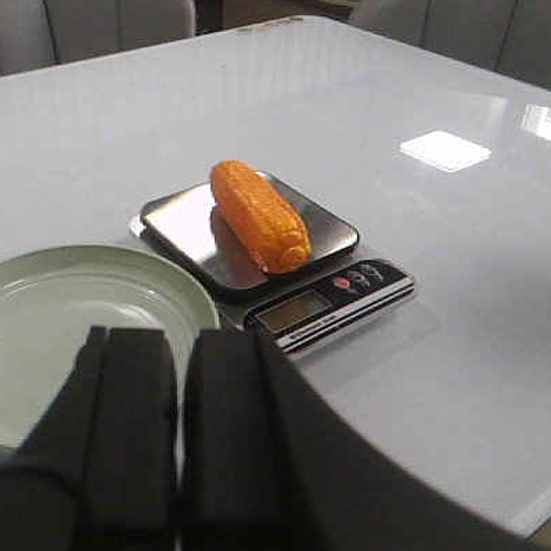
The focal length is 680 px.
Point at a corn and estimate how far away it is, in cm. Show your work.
Position in the image: (266, 223)
Opposite edges: (235, 231), (283, 197)
Size in the image = √((283 - 235)² + (231 - 197)²) = 59 px
Physical size ≈ 4.4 cm
Distance = focal length × physical size / size in the image = 680 × 4.4 / 59 = 50.7 cm
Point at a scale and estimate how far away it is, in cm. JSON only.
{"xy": [314, 303], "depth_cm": 48.4}
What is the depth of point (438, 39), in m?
1.177
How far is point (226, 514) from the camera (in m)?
0.075
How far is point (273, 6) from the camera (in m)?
1.897
